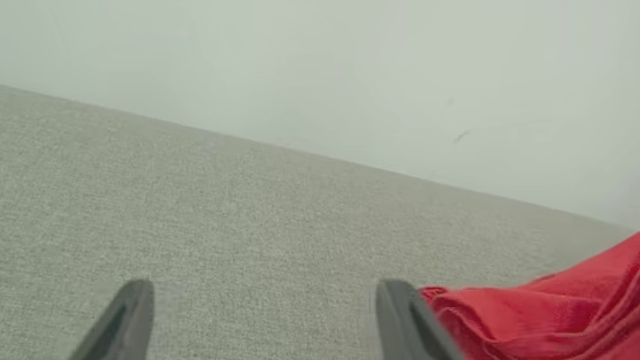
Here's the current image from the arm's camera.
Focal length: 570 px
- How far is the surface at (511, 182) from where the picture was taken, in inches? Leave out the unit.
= 27.9
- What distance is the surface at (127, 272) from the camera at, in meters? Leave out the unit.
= 0.255
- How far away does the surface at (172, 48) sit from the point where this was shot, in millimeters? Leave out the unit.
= 575
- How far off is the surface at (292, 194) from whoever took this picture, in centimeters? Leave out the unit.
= 37.3
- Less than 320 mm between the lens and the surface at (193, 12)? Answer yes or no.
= no
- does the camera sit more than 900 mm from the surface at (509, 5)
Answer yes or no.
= no
